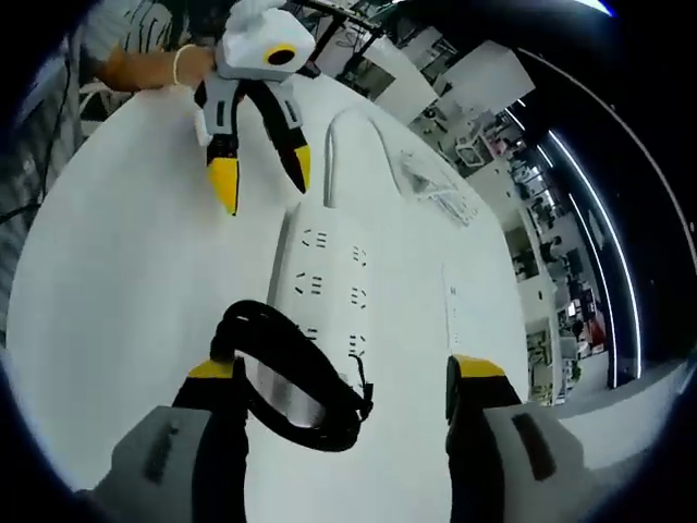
How much more depth does point column 522, row 209 have than the power strip at column 327, row 272 (cm)? Leave out the unit.
189.4
How much more depth does point column 405, row 282 have than point column 179, row 134 (cm)? Leave out the unit.
13.1
How much more depth does point column 323, row 129 have than point column 254, row 204 (cm)? Leave out the unit.
12.2
